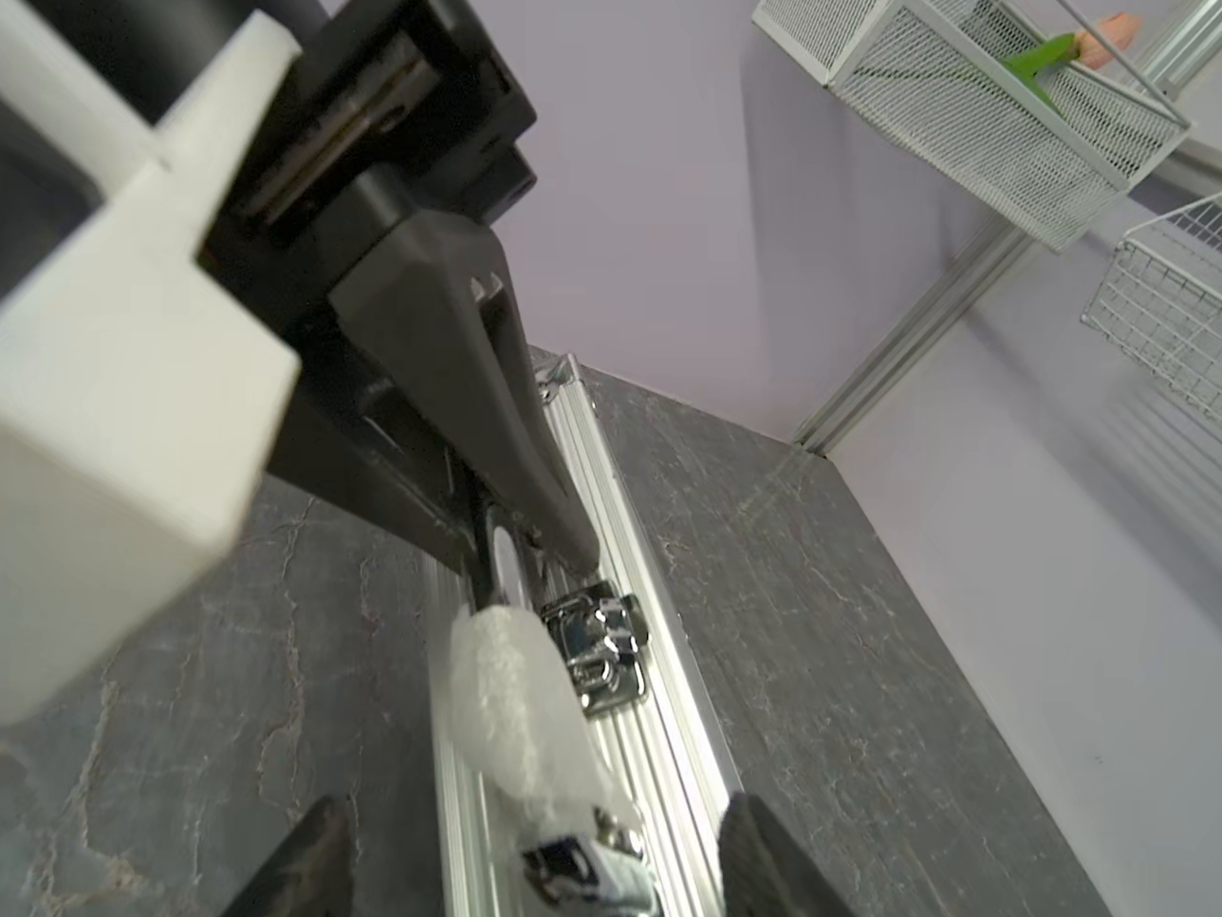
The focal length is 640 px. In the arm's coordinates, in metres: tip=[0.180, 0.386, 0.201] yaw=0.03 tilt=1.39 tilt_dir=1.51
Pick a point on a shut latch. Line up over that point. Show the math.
Shut latch: at (600, 650)
Going straight down, the gripper lands at: (534, 838)
Offset right in the picture ≈ 0.017 m
Offset up in the picture ≈ 0.042 m
Picture right, in the arm's axes = (cos(yaw), sin(yaw)) = (cos(0.03), sin(0.03)) = (1.000, 0.030)
Picture up, in the arm's axes = (-sin(yaw), cos(yaw)) = (-0.030, 1.000)
Move = offset right · picture right + offset up · picture up = 0.017 · (1.000, 0.030) + 0.042 · (-0.030, 1.000) = (0.016, 0.043) m
New position = tip + move = (0.180, 0.386) + (0.016, 0.043) = (0.196, 0.429) m
Distance to move = √(0.016² + 0.043²) = 0.046 m
Lined up before moving (within 0.02 m)? 0.046 ≥ 0.02, so no
